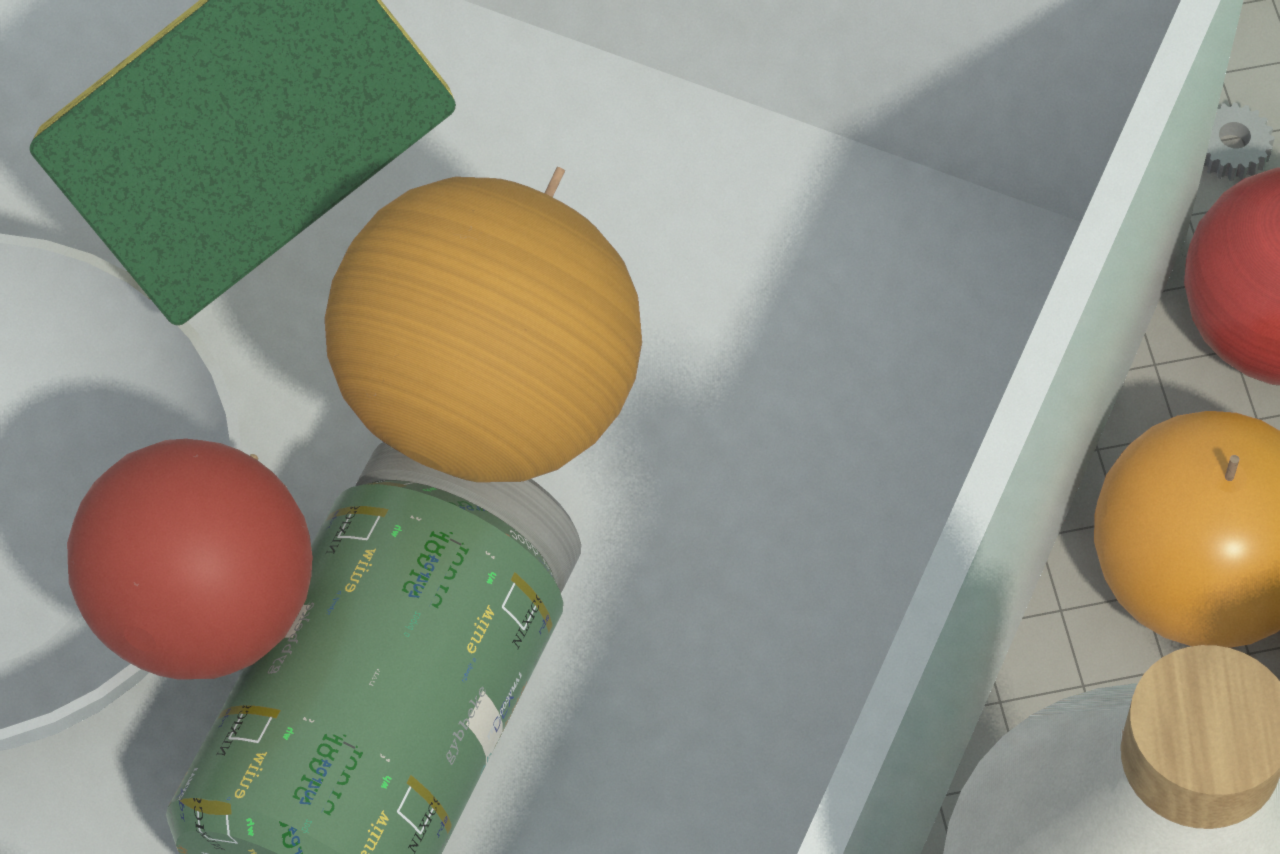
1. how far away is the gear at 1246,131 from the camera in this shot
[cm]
107.8 cm
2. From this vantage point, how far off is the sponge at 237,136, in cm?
95.5 cm
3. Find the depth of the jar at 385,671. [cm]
91.3 cm
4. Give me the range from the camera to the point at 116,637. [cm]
90.0 cm
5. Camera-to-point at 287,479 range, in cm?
102.3 cm
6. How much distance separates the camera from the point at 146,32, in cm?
110.1 cm
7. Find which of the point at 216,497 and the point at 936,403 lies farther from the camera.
the point at 936,403
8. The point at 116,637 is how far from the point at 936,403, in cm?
26.4 cm
